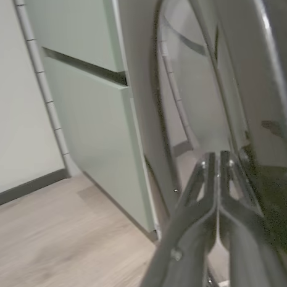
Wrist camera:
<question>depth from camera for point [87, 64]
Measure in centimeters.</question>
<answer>73.7 centimeters</answer>
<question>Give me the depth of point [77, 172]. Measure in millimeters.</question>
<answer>1333 millimeters</answer>
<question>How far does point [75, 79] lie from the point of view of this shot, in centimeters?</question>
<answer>77.7 centimeters</answer>
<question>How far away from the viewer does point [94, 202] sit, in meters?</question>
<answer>1.134 meters</answer>
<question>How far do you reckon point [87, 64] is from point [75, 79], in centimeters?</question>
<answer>6.0 centimeters</answer>
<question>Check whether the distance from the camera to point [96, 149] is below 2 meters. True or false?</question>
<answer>true</answer>
